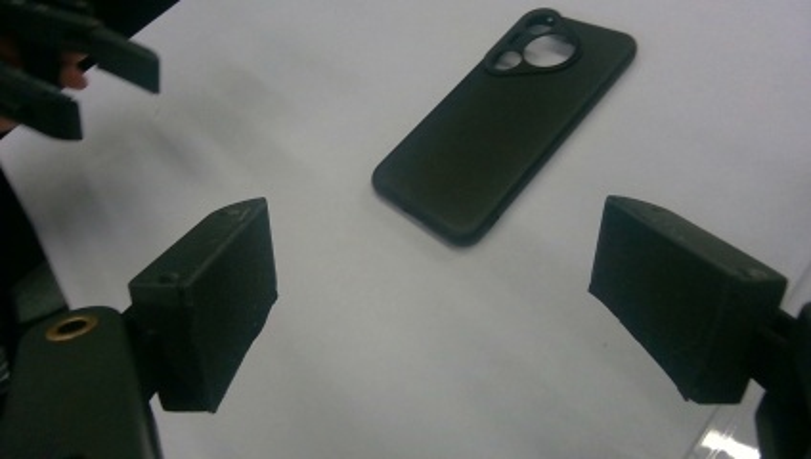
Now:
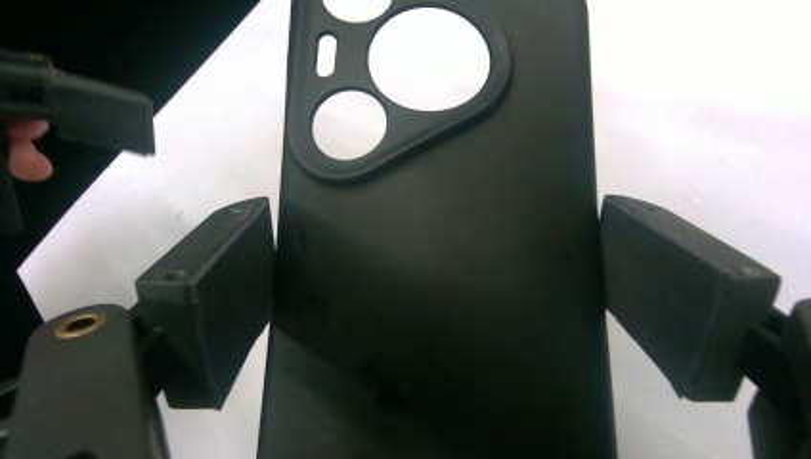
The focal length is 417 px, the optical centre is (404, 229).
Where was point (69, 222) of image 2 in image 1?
hidden
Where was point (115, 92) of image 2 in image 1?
moved
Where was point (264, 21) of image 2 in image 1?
out of view
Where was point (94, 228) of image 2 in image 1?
hidden
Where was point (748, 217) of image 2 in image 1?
[609, 145]
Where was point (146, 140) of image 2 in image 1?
moved
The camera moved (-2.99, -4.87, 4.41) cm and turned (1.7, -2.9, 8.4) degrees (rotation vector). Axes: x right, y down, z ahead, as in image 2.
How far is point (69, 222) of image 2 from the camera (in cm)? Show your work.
Match in image 1: hidden, so can't triangulate
Depth by eye ≈ 39.3 cm
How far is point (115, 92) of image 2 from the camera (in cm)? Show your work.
Match in image 1: it moved, so can't triangulate
Depth by eye ≈ 16.1 cm
